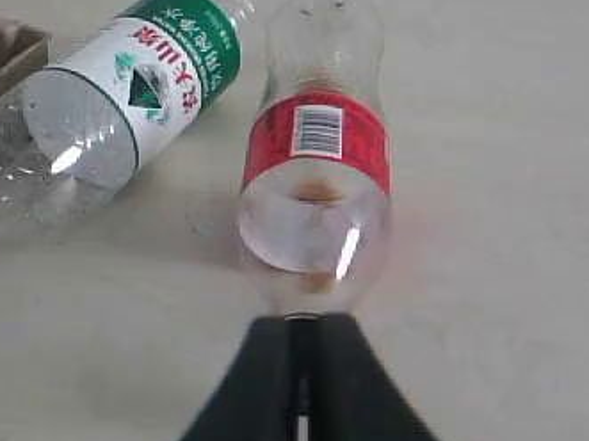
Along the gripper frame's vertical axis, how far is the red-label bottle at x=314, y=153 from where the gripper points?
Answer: down: 4.7 centimeters
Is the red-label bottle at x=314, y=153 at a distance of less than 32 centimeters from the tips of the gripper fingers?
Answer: yes
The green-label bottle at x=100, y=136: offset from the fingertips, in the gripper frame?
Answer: left: 8.5 centimeters, down: 5.3 centimeters and forward: 24.6 centimeters
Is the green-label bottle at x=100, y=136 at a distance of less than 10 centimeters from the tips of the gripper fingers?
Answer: no
